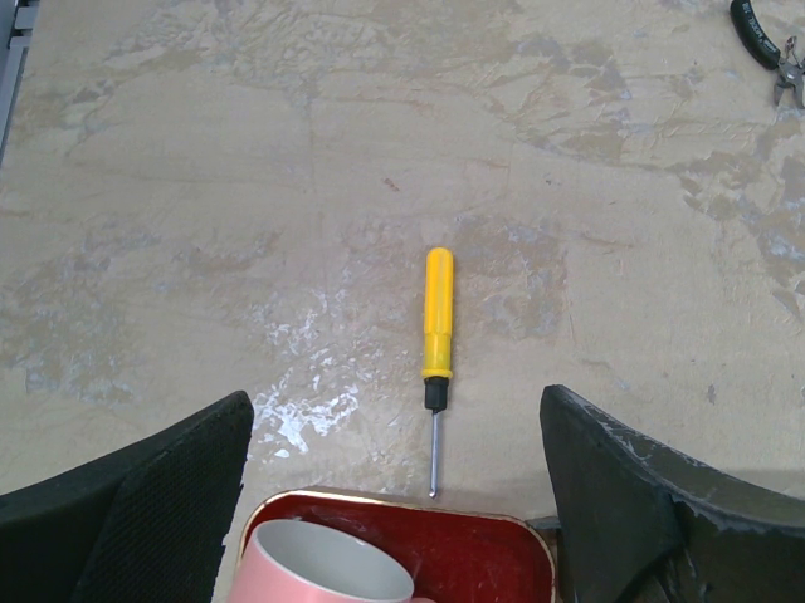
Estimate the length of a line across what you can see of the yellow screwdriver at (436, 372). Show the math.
Actual size ≈ 14.7 cm
Endpoints: (435, 496), (438, 248)
Apparent size = √((438 − 435)² + (496 − 248)²) = 248 px
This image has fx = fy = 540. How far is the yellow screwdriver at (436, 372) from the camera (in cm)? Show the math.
Distance = focal length × actual size ÷ apparent size = 540 × 14.7 ÷ 248 = 32.0 cm
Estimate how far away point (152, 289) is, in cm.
35.3
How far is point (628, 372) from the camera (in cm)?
32.4
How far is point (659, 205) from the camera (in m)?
0.352
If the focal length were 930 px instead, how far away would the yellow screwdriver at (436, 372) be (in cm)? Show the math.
Distance = focal length × actual size ÷ apparent size = 930 × 14.7 ÷ 248 = 55.1 cm
